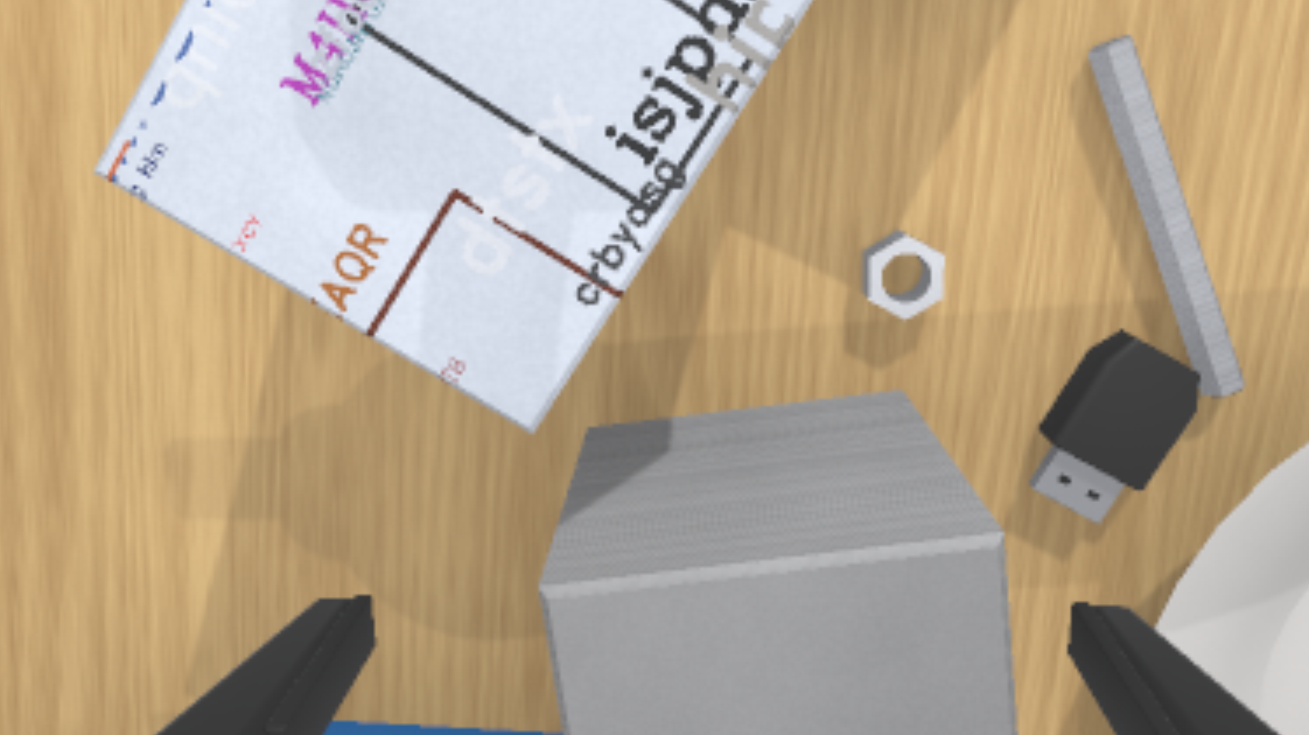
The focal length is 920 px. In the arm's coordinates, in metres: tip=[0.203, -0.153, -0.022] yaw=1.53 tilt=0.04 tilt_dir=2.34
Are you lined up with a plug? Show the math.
Plug: at (1114, 425)
Spot straight below the gripper: (710, 470)
Offset right in the image ~ 0.070 m
Offset up in the image ~ 0.012 m
Image right, in the arm's axes = (cos(yaw), sin(yaw)) = (cos(1.53), sin(1.53)) = (0.041, 0.999)
Image up, in the arm's axes = (-sin(yaw), cos(yaw)) = (-0.999, 0.041)
Move = offset right * image right + offset up * image up = 0.070 * (0.041, 0.999) + 0.012 * (-0.999, 0.041) = (-0.009, 0.070) m
Goal = tip + move = (0.203, -0.153) + (-0.009, 0.070) = (0.194, -0.083) m
Length of the move = sqrt((-0.009)**2 + 0.070**2) = 0.071 m
Lined up (within 0.02 m)? 0.071 >= 0.02, so no
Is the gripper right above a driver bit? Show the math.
Driver bit: at (1167, 215)
Spot straight below the gripper: (710, 470)
Offset right in the image ~ 0.077 m
Offset up in the image ~ 0.049 m
Image right, in the arm's axes = (cos(yaw), sin(yaw)) = (cos(1.53), sin(1.53)) = (0.041, 0.999)
Image up, in the arm's axes = (-sin(yaw), cos(yaw)) = (-0.999, 0.041)
Move = offset right * image right + offset up * image up = 0.077 * (0.041, 0.999) + 0.049 * (-0.999, 0.041) = (-0.046, 0.079) m
Goal = tip + move = (0.203, -0.153) + (-0.046, 0.079) = (0.157, -0.074) m
Length of the move = sqrt((-0.046)**2 + 0.079**2) = 0.091 m
Lined up (within 0.02 m)? 0.091 >= 0.02, so no
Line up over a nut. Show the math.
Nut: at (925, 285)
Spot straight below the gripper: (710, 470)
Offset right in the image ~ 0.037 m
Offset up in the image ~ 0.037 m
Image right, in the arm's axes = (cos(yaw), sin(yaw)) = (cos(1.53), sin(1.53)) = (0.041, 0.999)
Image up, in the arm's axes = (-sin(yaw), cos(yaw)) = (-0.999, 0.041)
Move = offset right * image right + offset up * image up = 0.037 * (0.041, 0.999) + 0.037 * (-0.999, 0.041) = (-0.035, 0.038) m
Goal = tip + move = (0.203, -0.153) + (-0.035, 0.038) = (0.168, -0.115) m
Length of the move = sqrt((-0.035)**2 + 0.038**2) = 0.052 m
Lined up already (within 0.02 m)? 0.052 >= 0.02, so no
